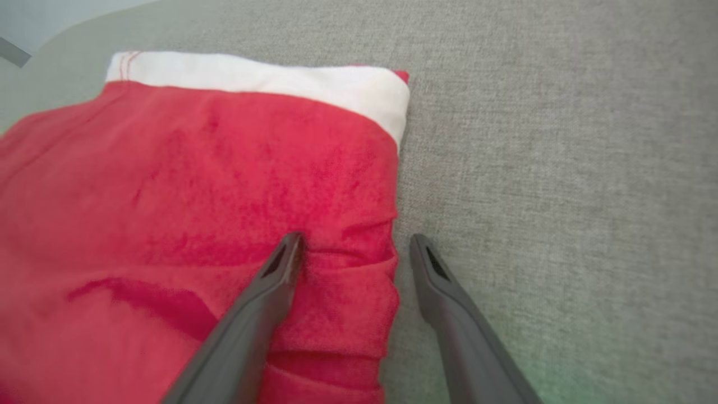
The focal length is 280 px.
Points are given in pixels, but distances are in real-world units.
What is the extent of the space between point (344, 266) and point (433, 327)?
3.2 cm

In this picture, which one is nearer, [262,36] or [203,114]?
[203,114]

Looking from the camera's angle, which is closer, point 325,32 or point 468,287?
point 468,287

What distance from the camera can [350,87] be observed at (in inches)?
4.23

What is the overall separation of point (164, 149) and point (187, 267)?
0.052 meters

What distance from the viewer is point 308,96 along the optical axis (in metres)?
0.112

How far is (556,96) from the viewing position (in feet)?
0.326

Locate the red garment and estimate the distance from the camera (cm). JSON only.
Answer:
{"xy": [196, 191], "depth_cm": 11.0}

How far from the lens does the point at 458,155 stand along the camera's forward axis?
10.1 centimetres

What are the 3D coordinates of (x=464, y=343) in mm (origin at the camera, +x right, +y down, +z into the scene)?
(25, 33, 63)

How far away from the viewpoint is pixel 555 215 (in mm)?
86

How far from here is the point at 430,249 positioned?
3.43 inches

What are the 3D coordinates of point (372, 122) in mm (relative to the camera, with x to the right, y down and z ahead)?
(6, -29, 103)

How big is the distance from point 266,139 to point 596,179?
117mm

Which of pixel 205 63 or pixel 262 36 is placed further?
pixel 262 36

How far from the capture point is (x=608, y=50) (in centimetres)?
10.0

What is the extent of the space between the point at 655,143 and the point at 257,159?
0.139m

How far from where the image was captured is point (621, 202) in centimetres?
8.2
